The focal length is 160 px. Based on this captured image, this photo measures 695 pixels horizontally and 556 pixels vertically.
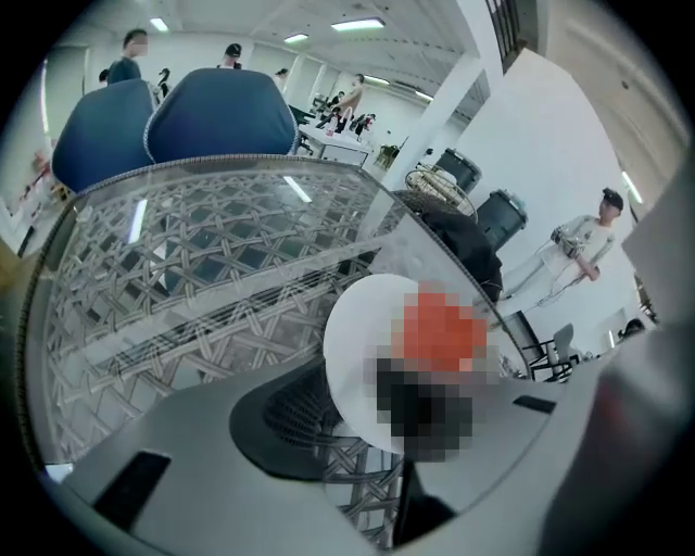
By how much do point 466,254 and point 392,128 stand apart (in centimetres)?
667.7

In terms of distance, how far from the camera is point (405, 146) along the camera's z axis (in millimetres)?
1829

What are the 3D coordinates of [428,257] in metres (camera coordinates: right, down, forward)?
(0.119, -0.029, 0.232)

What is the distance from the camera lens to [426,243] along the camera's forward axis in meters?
0.277

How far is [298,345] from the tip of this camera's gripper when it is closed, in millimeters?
49

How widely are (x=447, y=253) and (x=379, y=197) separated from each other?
0.605ft

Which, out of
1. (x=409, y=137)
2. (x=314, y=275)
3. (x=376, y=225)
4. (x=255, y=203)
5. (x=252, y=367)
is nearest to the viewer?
(x=252, y=367)

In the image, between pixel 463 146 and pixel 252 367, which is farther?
pixel 463 146

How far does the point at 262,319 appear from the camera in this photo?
0.388ft

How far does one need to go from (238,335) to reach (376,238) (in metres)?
0.200

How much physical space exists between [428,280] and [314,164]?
0.339 meters

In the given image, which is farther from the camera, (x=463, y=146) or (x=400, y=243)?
(x=463, y=146)

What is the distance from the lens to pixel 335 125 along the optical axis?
3.741ft

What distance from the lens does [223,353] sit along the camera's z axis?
93mm

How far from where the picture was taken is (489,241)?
476mm

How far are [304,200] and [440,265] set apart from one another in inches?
9.12

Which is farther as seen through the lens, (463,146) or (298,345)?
(463,146)

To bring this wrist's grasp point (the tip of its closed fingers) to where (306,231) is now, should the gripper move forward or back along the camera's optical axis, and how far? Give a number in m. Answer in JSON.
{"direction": "forward", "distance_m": 0.086}

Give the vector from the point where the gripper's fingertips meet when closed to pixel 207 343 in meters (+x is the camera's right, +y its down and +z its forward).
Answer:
(-0.109, -0.006, -0.019)

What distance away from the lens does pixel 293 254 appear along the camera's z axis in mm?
169

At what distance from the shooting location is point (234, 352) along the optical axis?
97 mm

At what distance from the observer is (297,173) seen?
27.6cm

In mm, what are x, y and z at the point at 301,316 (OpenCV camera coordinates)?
(-40, 33, 133)

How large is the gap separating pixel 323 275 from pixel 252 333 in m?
0.086

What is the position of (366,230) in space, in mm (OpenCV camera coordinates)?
(26, -69, 239)

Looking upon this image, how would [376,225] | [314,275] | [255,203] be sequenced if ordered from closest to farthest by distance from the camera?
[314,275]
[255,203]
[376,225]

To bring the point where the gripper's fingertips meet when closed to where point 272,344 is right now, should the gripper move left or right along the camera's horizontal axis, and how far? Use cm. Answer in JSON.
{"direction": "left", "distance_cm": 6.5}
